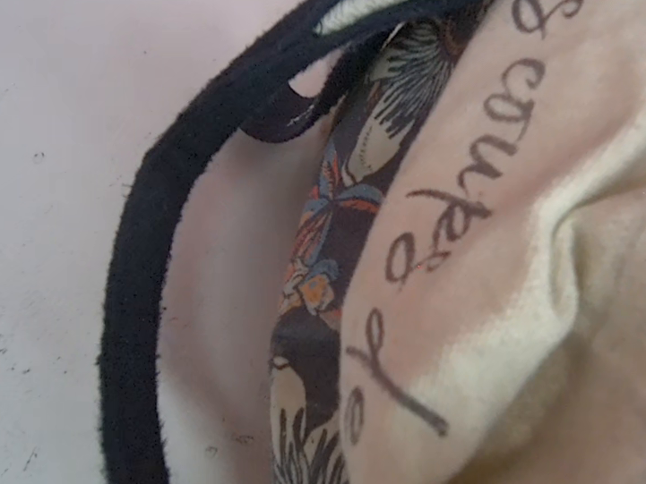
Prompt: Can you tell how far pixel 490,142 is from the camera, in cm?
Response: about 9.0 cm

Prompt: Checking: how far is pixel 559,150 from my camera right now, in cm?
Response: about 8.4 cm

Prompt: What's the depth of pixel 0,428 in this frame, in cm?
Response: about 18.4 cm

Prompt: Pixel 181,454: less than 10 cm from camera? Yes or no?
Response: no

